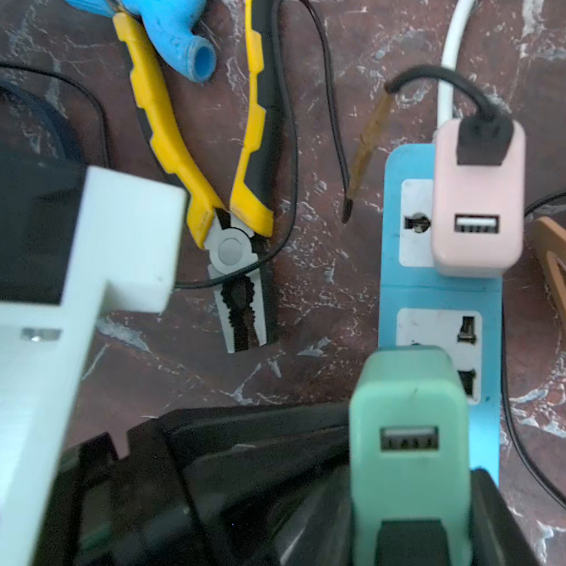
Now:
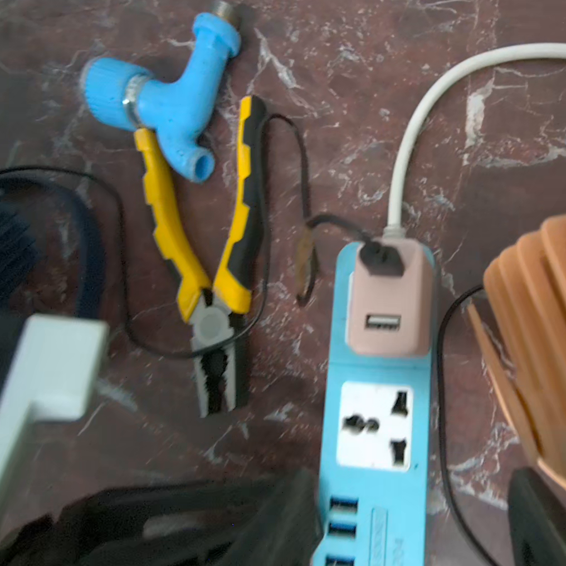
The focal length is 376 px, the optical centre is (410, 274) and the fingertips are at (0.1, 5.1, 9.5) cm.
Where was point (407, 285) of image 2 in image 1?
[507, 176]
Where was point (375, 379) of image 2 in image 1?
[438, 303]
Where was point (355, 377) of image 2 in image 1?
[414, 301]
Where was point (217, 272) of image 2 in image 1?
[233, 189]
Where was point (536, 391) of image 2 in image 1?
out of view
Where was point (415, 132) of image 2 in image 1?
[465, 16]
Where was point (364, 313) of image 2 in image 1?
[451, 213]
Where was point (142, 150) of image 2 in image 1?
[125, 40]
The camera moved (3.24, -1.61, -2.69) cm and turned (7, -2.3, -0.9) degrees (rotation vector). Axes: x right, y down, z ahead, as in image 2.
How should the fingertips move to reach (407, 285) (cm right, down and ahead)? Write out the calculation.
Same point in image 1: (507, 176)
Lens distortion: small
Without the rotation = (507, 176) rotated by (-7, 2.3, 0.9) degrees = (522, 225)
Parallax in x = 522 - 407 = 115 px
Pixels from centre = 522 - 410 = 112 px
Depth = (focal length * move right - pixels from centre * move ahead) / parallax = (376 * 3.24 - 112 * (-2.69)) / 115 = (1218.24 - (-301.28)) / 115 = 1519.52 / 115 = 13.2 cm
Right of the camera = (x - centre x) * depth / focal length = (407 - 410) * 13.2 / 376 = -0.1 cm
Down from the camera = (y - centre y) * depth / focal length = (285 - 274) * 13.2 / 376 = 0.4 cm
Offset = (right, down, depth) - fingertips = (-0.1, 0.4, 13.2) - (0.1, 5.1, 9.5) = (-0.2, -4.7, 3.7) cm
Between the fingers? no
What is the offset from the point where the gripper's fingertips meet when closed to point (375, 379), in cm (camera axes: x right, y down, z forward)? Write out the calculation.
Same point in image 1: (438, 303)
Lens distortion: small
Without the rotation = (438, 303) rotated by (-7, 2.3, 0.9) degrees = (453, 351)
Parallax in x = 453 - 375 = 78 px
Pixels from centre = 453 - 410 = 43 px
Depth = (focal length * move right - pixels from centre * move ahead) / parallax = (376 * 3.24 - 43 * (-2.69)) / 78 = (1218.24 - (-115.67)) / 78 = 1333.91 / 78 = 17.1 cm
Right of the camera: about -1.6 cm
Down from the camera: about 4.5 cm
Offset = (right, down, depth) - fingertips = (-1.6, 4.5, 17.1) - (0.1, 5.1, 9.5) = (-1.7, -0.6, 7.6) cm
Between the fingers? no
